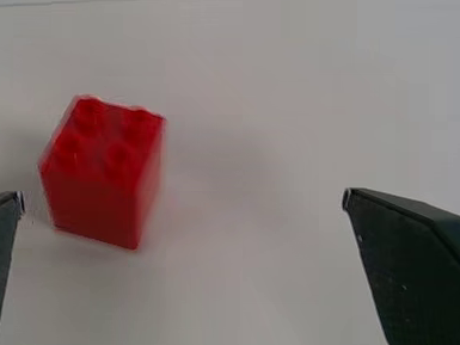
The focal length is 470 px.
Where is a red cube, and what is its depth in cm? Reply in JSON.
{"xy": [102, 172], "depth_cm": 14.6}
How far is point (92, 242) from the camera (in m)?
0.169
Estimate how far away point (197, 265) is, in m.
0.160
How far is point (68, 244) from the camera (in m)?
0.168
